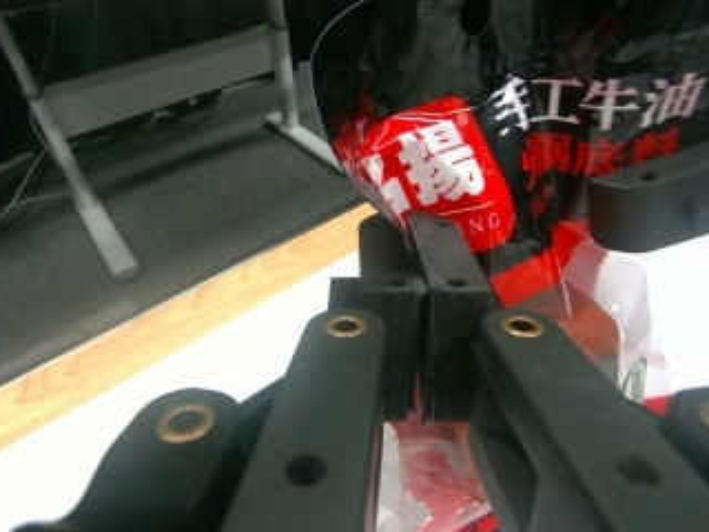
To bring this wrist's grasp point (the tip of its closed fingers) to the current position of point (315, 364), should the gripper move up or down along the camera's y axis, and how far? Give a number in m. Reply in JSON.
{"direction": "down", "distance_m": 0.018}

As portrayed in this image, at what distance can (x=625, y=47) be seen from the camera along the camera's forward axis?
0.321 feet

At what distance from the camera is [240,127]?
1918 millimetres

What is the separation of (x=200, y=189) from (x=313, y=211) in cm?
39.9

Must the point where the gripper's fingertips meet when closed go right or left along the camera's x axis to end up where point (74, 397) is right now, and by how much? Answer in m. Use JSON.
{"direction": "left", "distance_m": 0.188}

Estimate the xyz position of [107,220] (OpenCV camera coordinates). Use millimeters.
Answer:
(-729, -134, 1446)

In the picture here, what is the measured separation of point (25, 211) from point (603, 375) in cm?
181.6

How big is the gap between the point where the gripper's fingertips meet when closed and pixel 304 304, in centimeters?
24.0

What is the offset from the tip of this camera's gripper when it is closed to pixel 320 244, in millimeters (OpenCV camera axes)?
(-38, -13, 307)

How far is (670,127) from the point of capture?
104mm

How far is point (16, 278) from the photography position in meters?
1.307

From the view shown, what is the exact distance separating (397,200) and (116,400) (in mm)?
254

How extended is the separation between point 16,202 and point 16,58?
51.8cm

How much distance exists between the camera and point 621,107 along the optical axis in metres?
0.104

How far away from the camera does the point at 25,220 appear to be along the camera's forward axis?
1.495 metres

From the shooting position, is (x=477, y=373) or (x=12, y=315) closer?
(x=477, y=373)

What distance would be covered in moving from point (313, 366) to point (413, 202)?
5.2cm

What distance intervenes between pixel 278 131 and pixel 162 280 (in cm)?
83.9

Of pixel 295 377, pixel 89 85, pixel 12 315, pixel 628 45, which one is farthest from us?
pixel 89 85

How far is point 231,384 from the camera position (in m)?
0.294

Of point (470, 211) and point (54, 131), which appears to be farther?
point (54, 131)

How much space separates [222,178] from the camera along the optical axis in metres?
1.653

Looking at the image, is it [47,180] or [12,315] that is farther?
[47,180]

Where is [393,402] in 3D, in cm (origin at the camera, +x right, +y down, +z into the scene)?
(0.7, 2.5, 8.8)

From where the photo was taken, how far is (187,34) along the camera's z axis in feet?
5.054

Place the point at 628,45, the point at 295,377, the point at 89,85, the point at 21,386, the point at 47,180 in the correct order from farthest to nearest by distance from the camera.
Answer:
the point at 47,180, the point at 89,85, the point at 21,386, the point at 628,45, the point at 295,377

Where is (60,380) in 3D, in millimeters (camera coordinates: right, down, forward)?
(-194, 76, 323)
